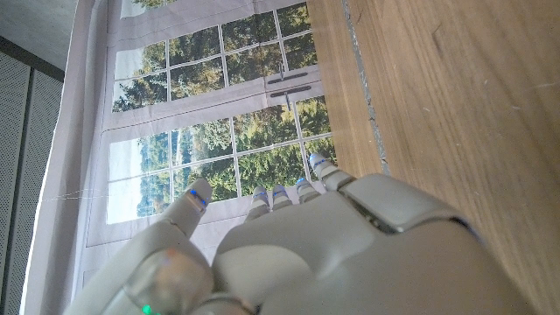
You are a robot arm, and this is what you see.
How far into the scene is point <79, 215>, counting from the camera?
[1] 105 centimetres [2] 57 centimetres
[2]
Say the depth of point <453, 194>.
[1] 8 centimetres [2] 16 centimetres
[2]
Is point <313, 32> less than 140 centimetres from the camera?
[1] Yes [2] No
[1]
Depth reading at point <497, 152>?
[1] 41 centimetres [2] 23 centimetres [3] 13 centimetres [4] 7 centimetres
[3]
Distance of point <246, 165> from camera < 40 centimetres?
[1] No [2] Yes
[1]
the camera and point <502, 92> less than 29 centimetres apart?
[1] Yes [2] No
[1]
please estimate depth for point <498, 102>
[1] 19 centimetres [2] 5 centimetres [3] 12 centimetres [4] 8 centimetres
[3]
